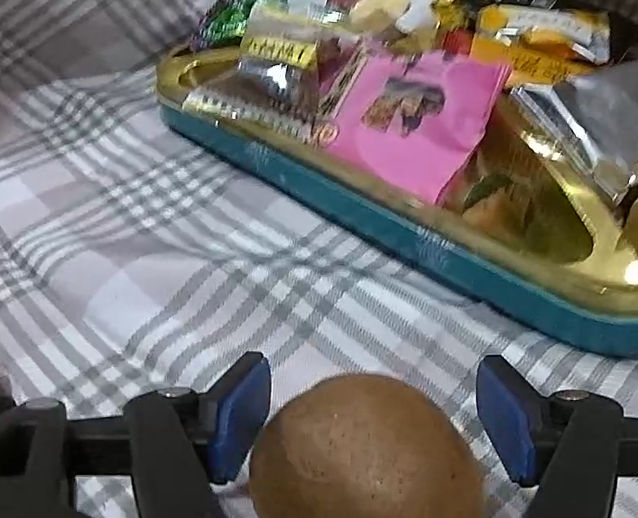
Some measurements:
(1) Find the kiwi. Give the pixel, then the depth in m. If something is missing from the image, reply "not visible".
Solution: 365,454, 0.130 m
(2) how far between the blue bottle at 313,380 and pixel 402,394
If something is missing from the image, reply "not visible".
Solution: not visible
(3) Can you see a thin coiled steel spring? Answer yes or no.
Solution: no
